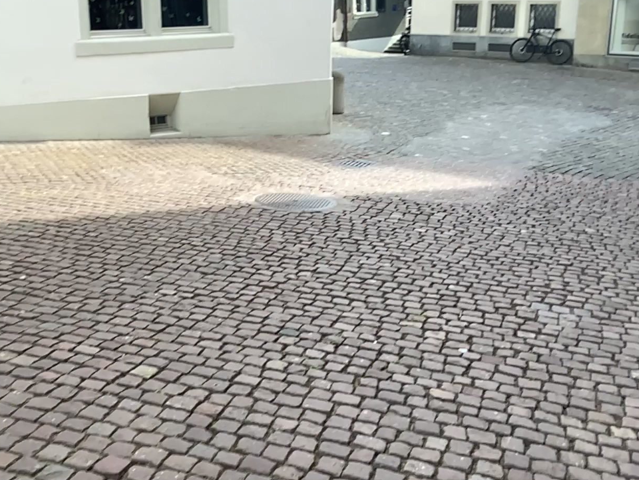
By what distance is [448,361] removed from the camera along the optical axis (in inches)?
155

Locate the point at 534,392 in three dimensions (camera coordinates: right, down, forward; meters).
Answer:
(0.92, 0.66, 3.67)

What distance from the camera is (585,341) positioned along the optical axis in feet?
14.3

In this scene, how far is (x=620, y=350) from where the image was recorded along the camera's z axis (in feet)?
14.1

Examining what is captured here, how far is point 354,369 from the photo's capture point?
3760 mm

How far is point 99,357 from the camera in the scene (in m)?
3.67

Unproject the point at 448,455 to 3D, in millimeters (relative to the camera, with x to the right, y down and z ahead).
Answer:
(462, 776, 3045)

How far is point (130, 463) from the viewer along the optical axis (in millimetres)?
2798

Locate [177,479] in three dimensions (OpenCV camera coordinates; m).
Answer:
(-0.47, 0.79, 2.73)

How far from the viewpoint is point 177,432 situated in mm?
3049

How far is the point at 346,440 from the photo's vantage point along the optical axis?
10.2ft

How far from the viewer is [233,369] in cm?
366
